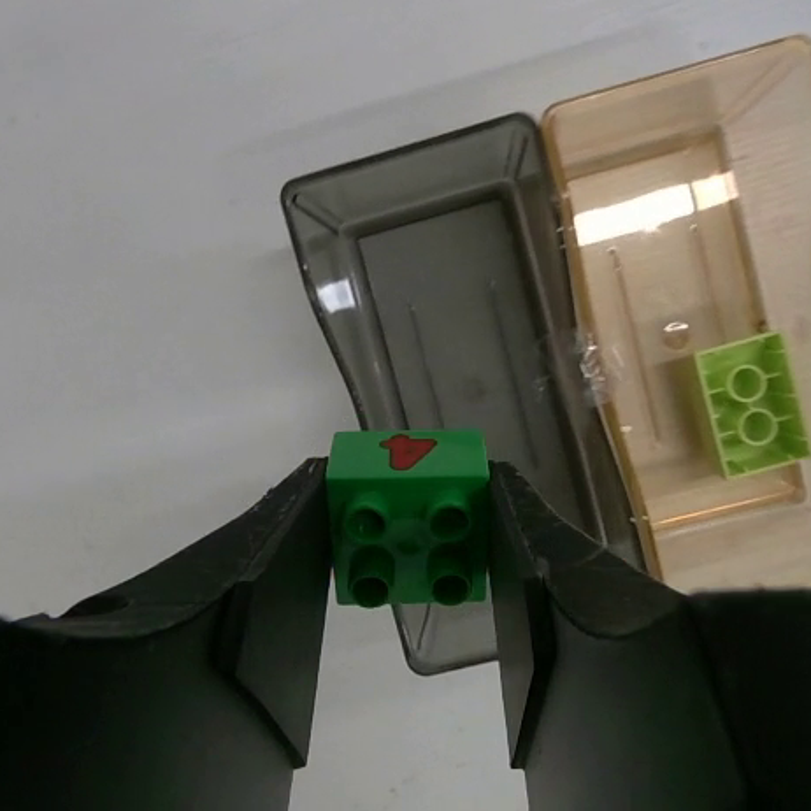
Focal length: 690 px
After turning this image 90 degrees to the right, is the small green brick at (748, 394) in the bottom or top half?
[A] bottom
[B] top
A
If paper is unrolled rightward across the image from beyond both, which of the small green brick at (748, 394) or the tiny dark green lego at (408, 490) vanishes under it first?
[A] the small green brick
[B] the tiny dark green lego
B
